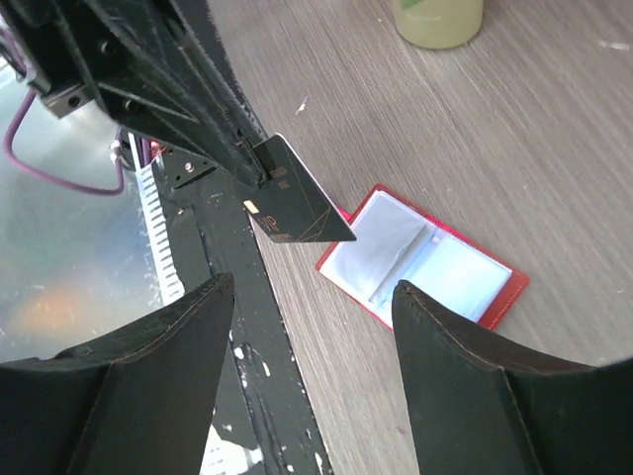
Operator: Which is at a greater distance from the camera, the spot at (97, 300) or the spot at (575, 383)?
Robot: The spot at (97, 300)
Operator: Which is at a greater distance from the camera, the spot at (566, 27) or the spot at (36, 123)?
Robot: The spot at (36, 123)
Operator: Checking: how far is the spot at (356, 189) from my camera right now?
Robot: 15.1 inches
